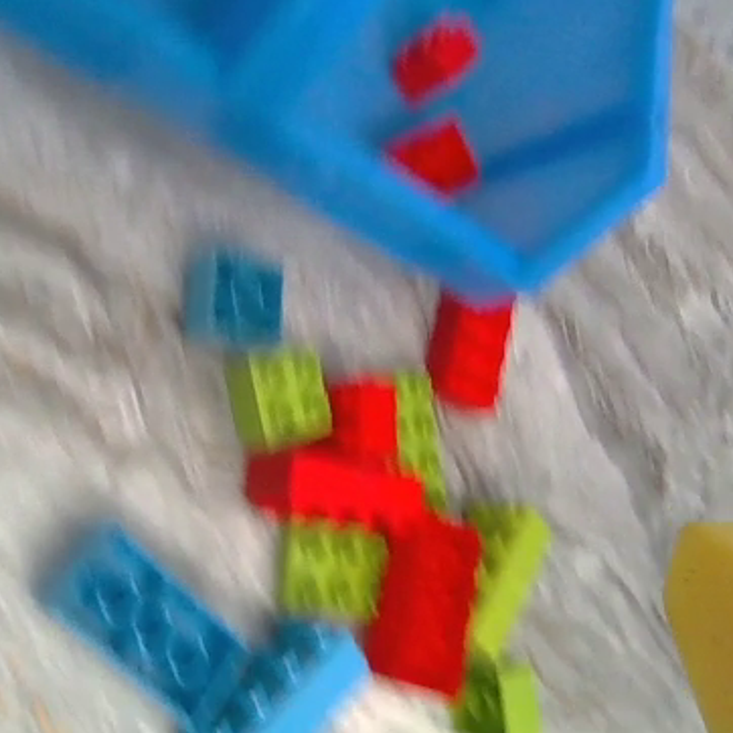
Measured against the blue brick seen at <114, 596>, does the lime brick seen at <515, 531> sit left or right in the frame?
right
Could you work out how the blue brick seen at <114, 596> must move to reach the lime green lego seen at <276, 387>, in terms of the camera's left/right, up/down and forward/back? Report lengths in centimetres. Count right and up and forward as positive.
(5.1, 5.8, 5.1)
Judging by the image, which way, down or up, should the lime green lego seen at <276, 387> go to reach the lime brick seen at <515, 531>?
down
